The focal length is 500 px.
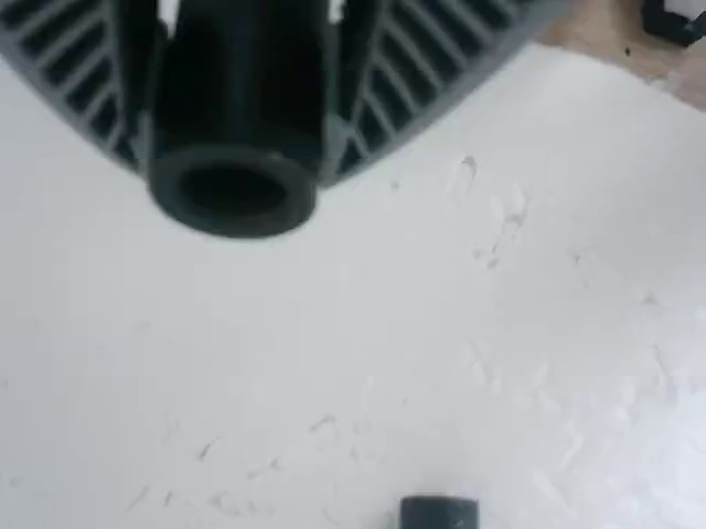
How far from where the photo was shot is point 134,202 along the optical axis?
0.25m

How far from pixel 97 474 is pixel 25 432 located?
0.144 ft

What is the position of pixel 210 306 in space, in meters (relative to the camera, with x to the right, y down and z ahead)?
(-0.071, 0.026, 0.261)

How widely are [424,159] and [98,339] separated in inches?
7.53

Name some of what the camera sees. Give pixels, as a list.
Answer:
- sleeve (234, 218)

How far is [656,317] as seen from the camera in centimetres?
27.5

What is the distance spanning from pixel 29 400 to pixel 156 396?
0.07 metres

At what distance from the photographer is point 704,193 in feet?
0.86

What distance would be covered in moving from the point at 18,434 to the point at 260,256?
0.16 metres

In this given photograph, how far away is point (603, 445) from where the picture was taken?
0.954 feet

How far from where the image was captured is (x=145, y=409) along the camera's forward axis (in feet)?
0.89

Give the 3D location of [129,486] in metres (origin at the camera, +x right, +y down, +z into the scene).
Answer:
(-0.120, 0.127, 0.279)

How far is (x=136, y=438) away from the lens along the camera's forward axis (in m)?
0.27

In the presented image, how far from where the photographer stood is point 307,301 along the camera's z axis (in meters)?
0.26

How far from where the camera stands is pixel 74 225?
248mm
